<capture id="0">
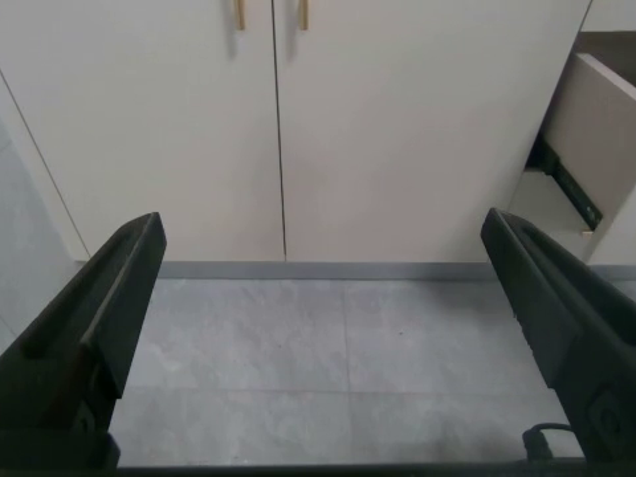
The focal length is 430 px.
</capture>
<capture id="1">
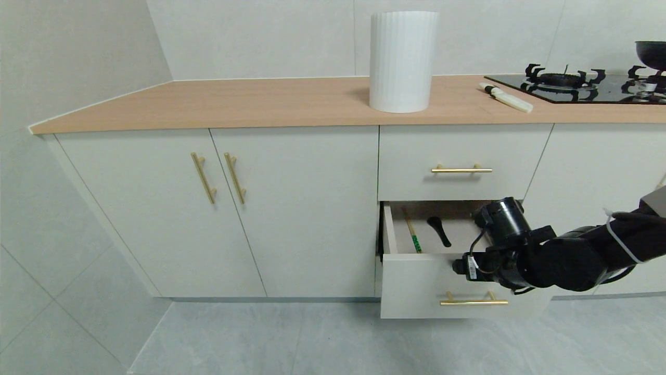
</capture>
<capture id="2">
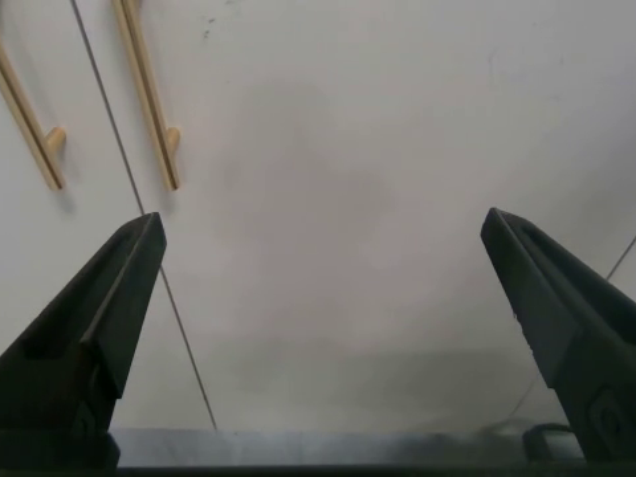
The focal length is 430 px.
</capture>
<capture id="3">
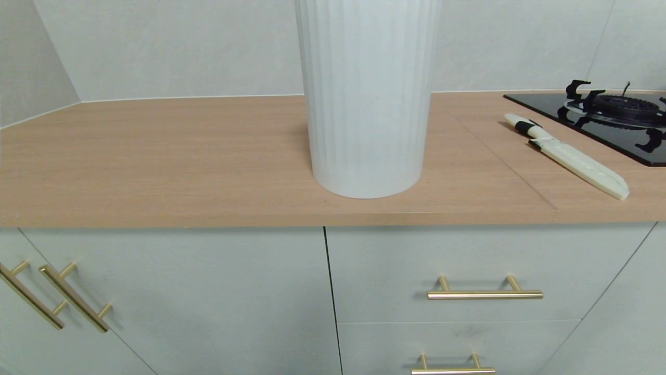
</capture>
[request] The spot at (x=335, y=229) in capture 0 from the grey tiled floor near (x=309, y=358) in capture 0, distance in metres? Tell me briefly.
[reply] It's about 0.268 m.
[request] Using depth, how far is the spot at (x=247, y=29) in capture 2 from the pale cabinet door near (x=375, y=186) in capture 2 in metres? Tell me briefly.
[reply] Around 0.129 m, point to point.
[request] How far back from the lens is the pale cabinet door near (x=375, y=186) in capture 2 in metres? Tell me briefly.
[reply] I'd estimate 0.301 m.
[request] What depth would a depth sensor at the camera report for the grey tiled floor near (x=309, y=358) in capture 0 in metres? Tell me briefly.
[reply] 0.878 m or so.
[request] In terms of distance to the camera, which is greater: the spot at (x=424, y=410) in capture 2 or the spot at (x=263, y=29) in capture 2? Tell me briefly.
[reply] The spot at (x=424, y=410) in capture 2, I'd say.
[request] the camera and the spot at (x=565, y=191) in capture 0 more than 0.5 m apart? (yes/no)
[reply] Yes
